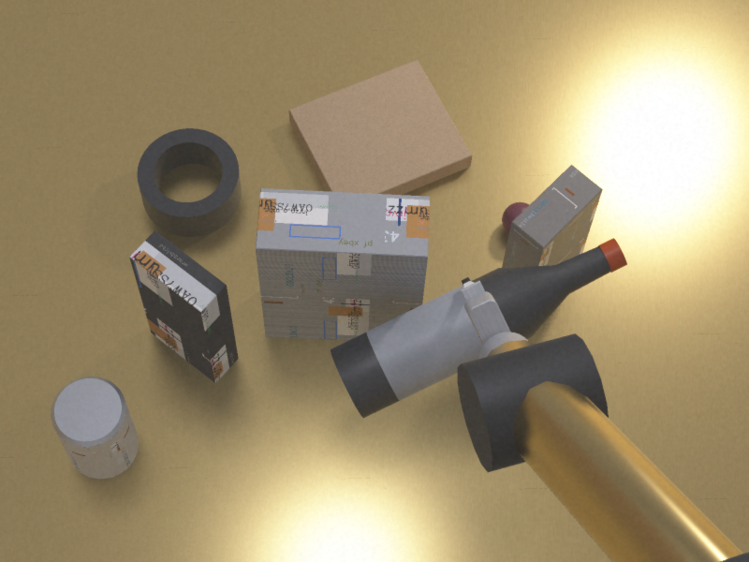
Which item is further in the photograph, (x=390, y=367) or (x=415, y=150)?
(x=415, y=150)

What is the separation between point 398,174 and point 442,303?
0.262m

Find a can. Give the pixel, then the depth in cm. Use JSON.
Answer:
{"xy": [95, 427], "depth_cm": 148.6}

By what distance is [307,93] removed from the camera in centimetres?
178.3

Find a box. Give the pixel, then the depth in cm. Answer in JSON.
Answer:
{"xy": [339, 260], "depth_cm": 147.2}

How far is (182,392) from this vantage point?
63.79 inches

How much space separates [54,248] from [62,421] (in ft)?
0.891

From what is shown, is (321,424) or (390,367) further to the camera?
(321,424)

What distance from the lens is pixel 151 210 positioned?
1678mm

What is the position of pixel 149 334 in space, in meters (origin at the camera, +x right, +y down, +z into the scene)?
(-0.244, 0.058, 1.648)

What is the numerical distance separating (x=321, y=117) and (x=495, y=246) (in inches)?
9.79

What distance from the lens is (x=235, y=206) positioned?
67.05 inches

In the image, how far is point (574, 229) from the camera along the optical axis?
156.2 centimetres

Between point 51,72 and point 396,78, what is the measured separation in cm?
40.6

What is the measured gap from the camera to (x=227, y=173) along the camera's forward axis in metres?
1.680

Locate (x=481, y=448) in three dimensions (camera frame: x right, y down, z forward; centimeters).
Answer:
(8.6, 13.4, 121.6)

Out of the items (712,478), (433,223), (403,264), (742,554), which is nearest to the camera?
(742,554)

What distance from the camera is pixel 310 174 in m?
1.737

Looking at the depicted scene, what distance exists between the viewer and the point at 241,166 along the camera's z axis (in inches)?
68.49
